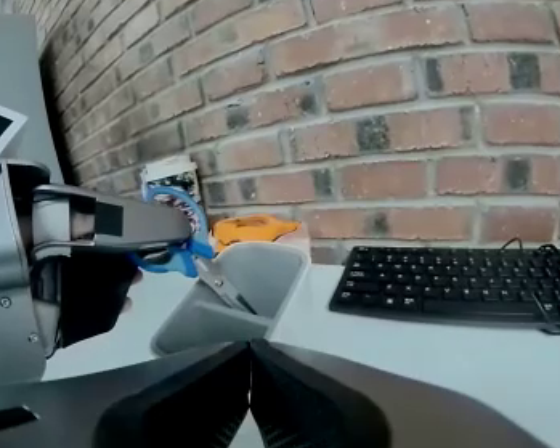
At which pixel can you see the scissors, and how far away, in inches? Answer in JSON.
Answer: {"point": [175, 252], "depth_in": 7}
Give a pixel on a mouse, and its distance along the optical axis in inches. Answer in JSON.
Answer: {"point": null, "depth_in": null}
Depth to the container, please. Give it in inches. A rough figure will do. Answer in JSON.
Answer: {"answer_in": 9}
